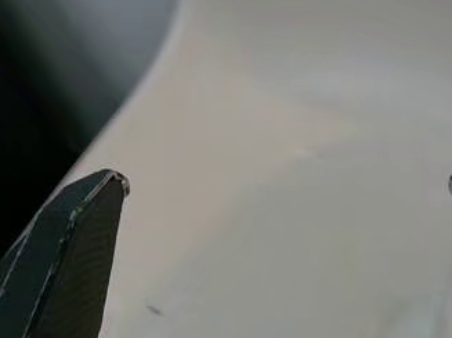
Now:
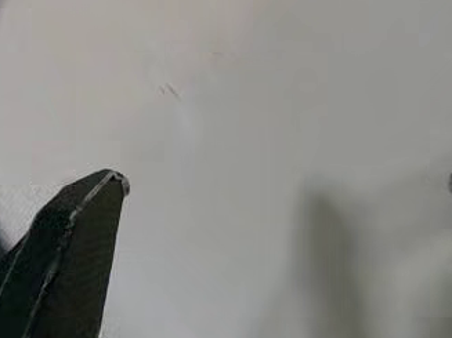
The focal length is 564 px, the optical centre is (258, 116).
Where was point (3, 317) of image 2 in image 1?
on the gripper
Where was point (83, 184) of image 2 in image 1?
on the gripper
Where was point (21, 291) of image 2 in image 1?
on the gripper
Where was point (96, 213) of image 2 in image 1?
on the gripper
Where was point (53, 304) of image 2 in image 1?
on the gripper
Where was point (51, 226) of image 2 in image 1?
on the gripper
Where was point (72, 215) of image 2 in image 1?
on the gripper
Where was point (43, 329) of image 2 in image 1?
on the gripper
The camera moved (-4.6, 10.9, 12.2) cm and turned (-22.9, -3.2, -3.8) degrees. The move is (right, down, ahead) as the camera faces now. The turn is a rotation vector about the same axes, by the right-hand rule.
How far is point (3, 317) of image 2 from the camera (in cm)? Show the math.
Match in image 1: it moves with the camera, so can't triangulate
Estimated depth ~ 7.0 cm
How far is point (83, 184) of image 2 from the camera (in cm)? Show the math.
Match in image 1: it moves with the camera, so can't triangulate
Estimated depth ~ 10.0 cm
